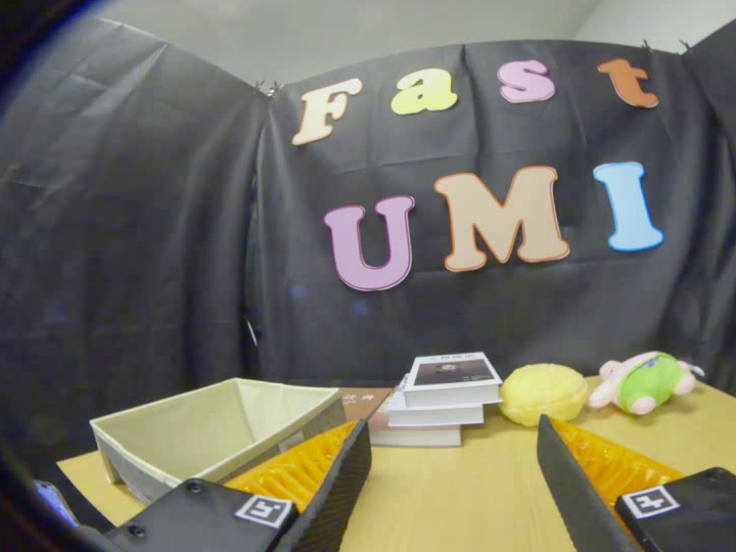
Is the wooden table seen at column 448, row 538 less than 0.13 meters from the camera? No
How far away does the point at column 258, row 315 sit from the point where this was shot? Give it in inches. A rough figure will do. 52 inches
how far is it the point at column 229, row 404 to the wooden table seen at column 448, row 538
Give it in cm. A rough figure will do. 39 centimeters
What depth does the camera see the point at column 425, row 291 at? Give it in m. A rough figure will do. 1.09 meters
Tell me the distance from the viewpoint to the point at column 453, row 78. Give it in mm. 1078 millimeters
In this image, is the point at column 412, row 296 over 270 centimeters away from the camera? No
